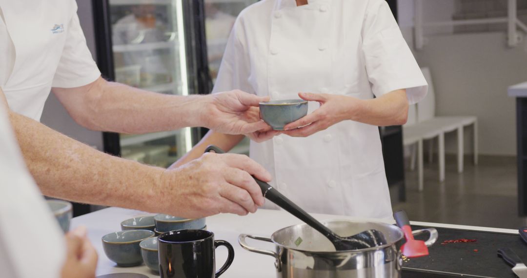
**I need the actual distance from the blue-grey ceramic bowl at (x=125, y=246) to the small grey bowl at (x=176, y=223), not the on-screen one. Use m.**
0.12

**Camera distance of point (x=115, y=181), in m?**
1.57

**Can you tell how far the red silicone spatula is from the camera, in m?**
1.58

**Find which of the small grey bowl at (x=176, y=223) and point (x=326, y=107) lies farther from the camera.**
point (x=326, y=107)

